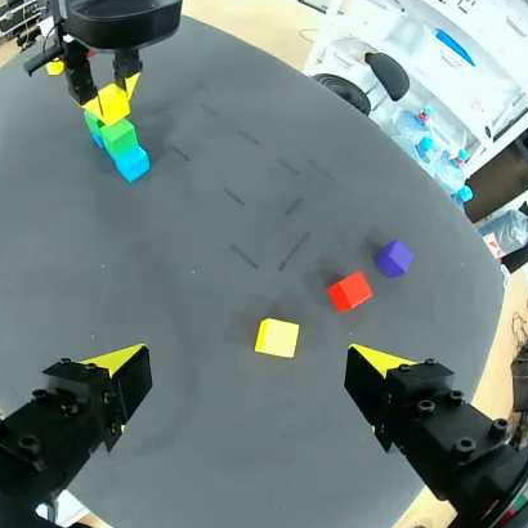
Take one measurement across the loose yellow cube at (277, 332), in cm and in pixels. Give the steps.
True size ≈ 3.4 cm
Endpoints: (273, 356), (280, 319)
Apparent size = √((280 − 273)² + (356 − 319)²) = 38 px
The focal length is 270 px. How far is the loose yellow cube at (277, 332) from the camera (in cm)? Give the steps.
Distance = focal length × true size / apparent size = 270 × 3.4 / 38 = 24.2 cm
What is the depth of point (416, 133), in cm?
100.3
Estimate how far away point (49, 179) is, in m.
0.26
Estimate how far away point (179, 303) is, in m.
0.25
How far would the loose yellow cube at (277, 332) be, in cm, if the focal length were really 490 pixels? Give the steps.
Distance = focal length × true size / apparent size = 490 × 3.4 / 38 = 43.8 cm
